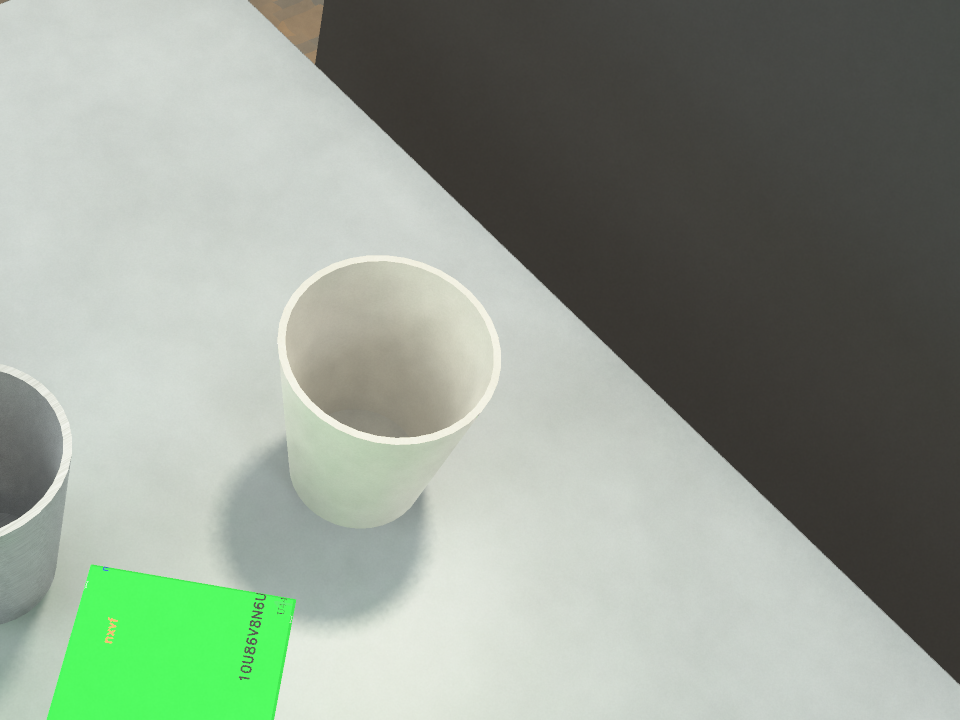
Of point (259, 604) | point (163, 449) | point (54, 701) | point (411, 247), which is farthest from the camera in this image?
point (411, 247)

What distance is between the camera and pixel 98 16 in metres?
0.708

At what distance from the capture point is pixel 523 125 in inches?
33.23

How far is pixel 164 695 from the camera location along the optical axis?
35.1cm

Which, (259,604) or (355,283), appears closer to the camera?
(259,604)

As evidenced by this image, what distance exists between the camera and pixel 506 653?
0.558 m

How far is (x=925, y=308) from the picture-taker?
68.1cm

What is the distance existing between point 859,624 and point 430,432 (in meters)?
0.220

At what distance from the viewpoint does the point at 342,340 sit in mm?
561

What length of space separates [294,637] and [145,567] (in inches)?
2.74

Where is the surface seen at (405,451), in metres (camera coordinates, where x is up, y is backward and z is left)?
(-0.035, -0.493, 0.028)

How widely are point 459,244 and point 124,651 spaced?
0.360m

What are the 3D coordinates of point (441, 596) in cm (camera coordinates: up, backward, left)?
(-10.4, -56.6, 1.7)

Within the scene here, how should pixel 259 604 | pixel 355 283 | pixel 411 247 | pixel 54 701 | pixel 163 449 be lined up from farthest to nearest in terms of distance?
pixel 411 247 → pixel 163 449 → pixel 355 283 → pixel 259 604 → pixel 54 701

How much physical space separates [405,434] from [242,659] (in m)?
0.248

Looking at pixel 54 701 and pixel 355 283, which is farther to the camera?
pixel 355 283

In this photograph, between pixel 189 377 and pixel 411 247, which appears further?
pixel 411 247

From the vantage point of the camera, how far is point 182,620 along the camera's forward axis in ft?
1.191

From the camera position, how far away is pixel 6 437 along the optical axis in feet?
1.635

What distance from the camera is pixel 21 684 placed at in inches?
20.01

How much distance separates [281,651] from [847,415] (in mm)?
487

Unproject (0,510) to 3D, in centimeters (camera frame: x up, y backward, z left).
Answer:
(-6.3, -53.9, 20.0)

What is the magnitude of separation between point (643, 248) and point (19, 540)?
1.558 ft
